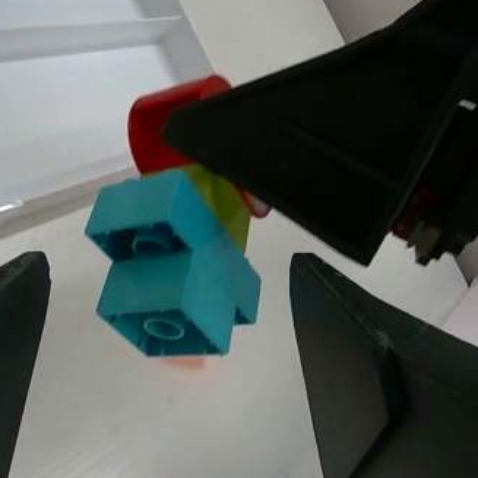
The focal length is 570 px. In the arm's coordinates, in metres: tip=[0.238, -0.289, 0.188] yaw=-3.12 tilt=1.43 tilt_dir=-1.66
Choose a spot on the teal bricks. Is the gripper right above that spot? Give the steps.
Teal bricks: pixel (176, 282)
Where the gripper would land: (109, 299)
Gap right in the picture ≈ 0.012 m
Gap up in the picture ≈ 0.003 m
Picture right, in the arm's axes = (cos(yaw), sin(yaw)) = (cos(-3.12), sin(-3.12)) = (-1.000, -0.022)
Picture up, in the arm's axes = (-sin(yaw), cos(yaw)) = (0.022, -1.000)
Move = gap right × picture right + gap up × picture up = 0.012 × (-1.000, -0.022) + 0.003 × (0.022, -1.000) = (-0.012, -0.003) m
Goal = tip + move = (0.238, -0.289) + (-0.012, -0.003) = (0.226, -0.292) m
Distance to move = √((-0.012)² + (-0.003)²) = 0.012 m
Lined up (within 0.02 m)? 0.012 < 0.02, so yes
